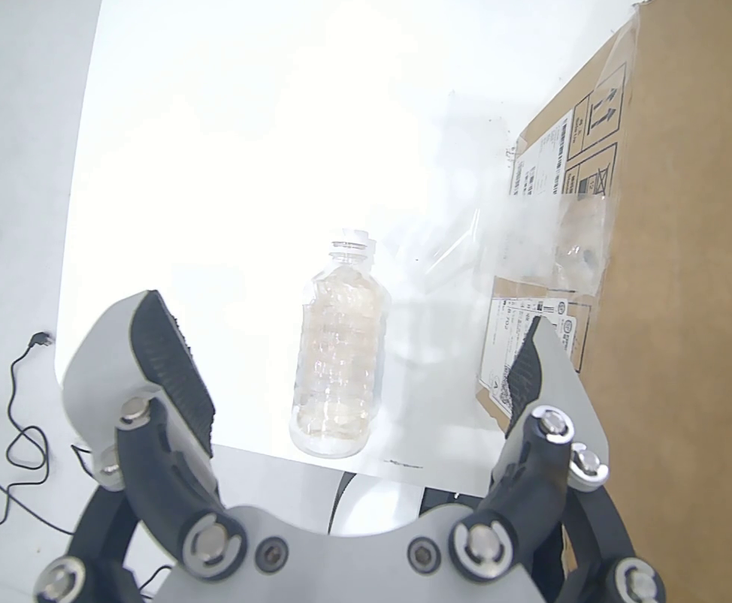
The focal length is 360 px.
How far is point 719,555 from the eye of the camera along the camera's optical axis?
98mm

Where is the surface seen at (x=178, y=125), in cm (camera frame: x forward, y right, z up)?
(25.9, -14.1, 13.3)

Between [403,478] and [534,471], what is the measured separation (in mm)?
249

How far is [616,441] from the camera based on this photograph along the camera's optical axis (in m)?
0.14

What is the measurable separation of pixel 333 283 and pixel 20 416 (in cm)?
127.7

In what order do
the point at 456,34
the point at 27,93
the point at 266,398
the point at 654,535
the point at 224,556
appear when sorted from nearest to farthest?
the point at 224,556 → the point at 654,535 → the point at 456,34 → the point at 266,398 → the point at 27,93

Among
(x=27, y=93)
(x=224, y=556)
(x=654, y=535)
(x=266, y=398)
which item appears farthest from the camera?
(x=27, y=93)

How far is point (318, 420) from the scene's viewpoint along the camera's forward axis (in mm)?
250

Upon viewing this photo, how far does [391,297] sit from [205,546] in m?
0.23

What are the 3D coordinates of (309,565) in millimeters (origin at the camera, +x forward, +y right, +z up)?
(56, -9, -42)

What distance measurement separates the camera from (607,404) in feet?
0.50

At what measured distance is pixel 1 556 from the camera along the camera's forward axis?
1.04 m

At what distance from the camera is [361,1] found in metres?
0.24

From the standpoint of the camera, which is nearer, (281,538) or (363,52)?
(281,538)

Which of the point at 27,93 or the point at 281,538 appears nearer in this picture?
the point at 281,538

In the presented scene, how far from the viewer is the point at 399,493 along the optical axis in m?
0.30

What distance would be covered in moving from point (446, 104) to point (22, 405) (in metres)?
1.37

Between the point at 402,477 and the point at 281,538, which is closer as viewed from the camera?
the point at 281,538

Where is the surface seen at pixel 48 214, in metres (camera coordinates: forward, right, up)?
(0.921, -0.881, 0.243)

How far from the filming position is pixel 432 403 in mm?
288

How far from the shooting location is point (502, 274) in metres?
0.27

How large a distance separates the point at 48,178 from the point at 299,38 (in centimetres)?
107.8

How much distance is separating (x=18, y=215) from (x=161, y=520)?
51.42 inches
